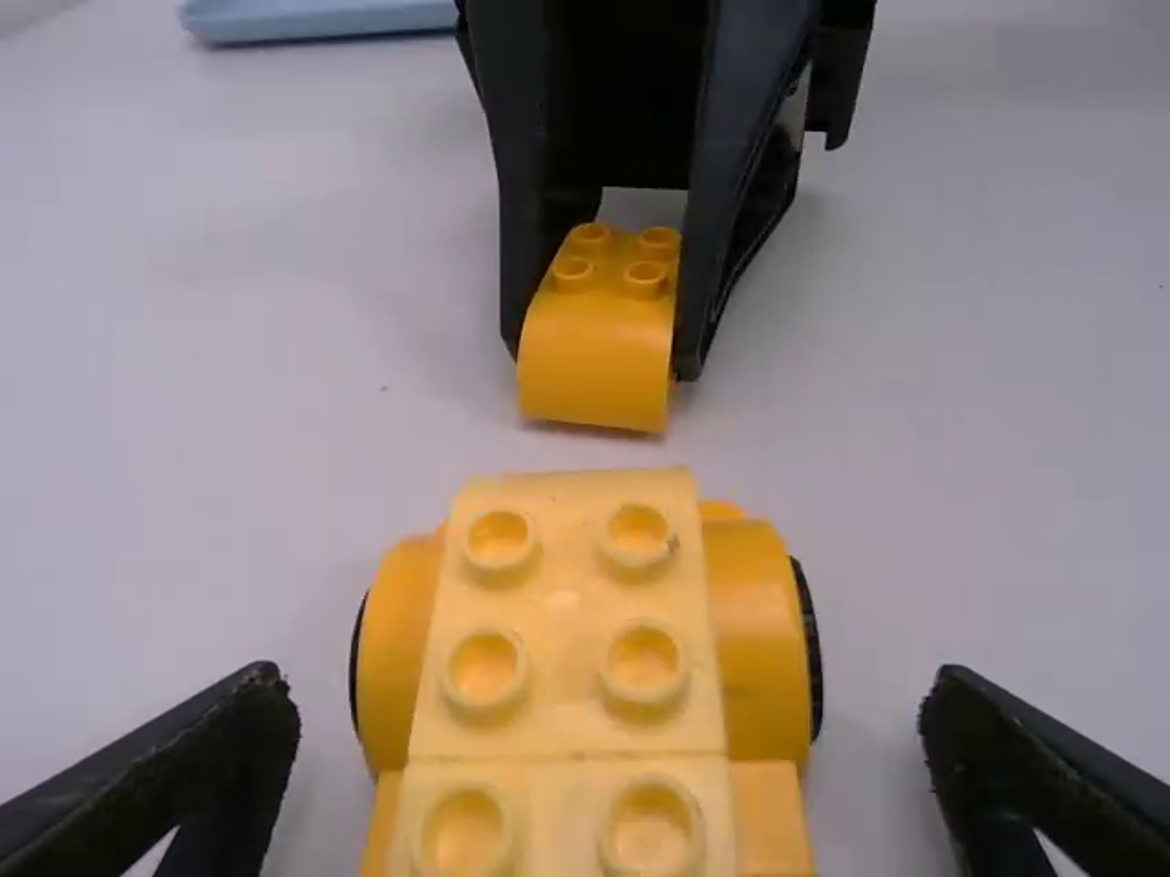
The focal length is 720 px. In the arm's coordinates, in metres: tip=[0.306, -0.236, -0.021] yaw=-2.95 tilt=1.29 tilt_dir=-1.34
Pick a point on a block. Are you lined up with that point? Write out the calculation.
Block: pixel (600, 366)
Going straight down, the gripper lands at: (604, 704)
Offset right in the picture: about -0.001 m
Offset up in the picture: about 0.073 m
Picture right, in the arm's axes = (cos(yaw), sin(yaw)) = (cos(-2.95), sin(-2.95)) = (-0.982, -0.190)
Picture up, in the arm's axes = (-sin(yaw), cos(yaw)) = (0.190, -0.982)
Move = offset right * picture right + offset up * picture up = -0.001 * (-0.982, -0.190) + 0.073 * (0.190, -0.982) = (0.015, -0.071) m
Goal = tip + move = (0.306, -0.236) + (0.015, -0.071) = (0.321, -0.307) m
Distance to move = sqrt(0.015^2 + (-0.071)^2) = 0.073 m
Lined up (within 0.02 m)? 0.073 >= 0.02, so no
